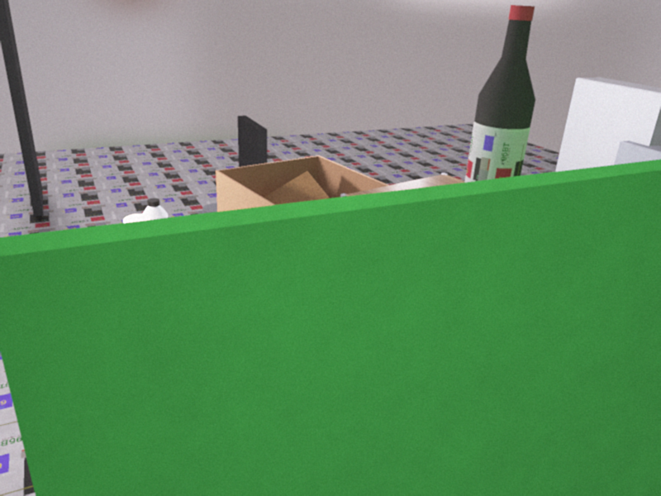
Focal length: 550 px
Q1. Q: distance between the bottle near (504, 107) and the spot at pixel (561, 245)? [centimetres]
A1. 41.1 centimeters.

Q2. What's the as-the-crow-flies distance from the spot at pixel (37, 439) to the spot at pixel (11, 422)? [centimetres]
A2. 204.4 centimeters.

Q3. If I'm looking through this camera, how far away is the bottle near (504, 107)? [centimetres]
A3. 72.6 centimeters.

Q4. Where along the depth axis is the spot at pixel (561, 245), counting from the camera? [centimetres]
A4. 36.6 centimeters.

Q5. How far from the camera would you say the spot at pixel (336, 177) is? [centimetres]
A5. 142.9 centimeters.

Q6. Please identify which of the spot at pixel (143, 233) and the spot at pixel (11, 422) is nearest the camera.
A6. The spot at pixel (143, 233).

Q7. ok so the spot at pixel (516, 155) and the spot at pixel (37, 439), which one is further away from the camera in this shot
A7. The spot at pixel (516, 155).

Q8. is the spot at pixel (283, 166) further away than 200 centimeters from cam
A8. No.

